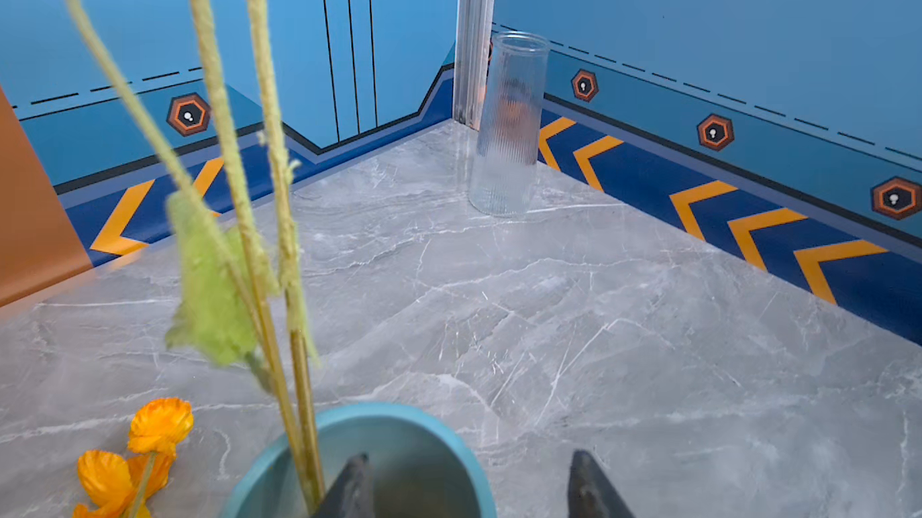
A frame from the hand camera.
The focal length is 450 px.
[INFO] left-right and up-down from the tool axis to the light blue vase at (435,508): 0.4 inches to the left and 2.0 inches down.
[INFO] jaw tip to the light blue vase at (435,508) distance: 2.4 inches.
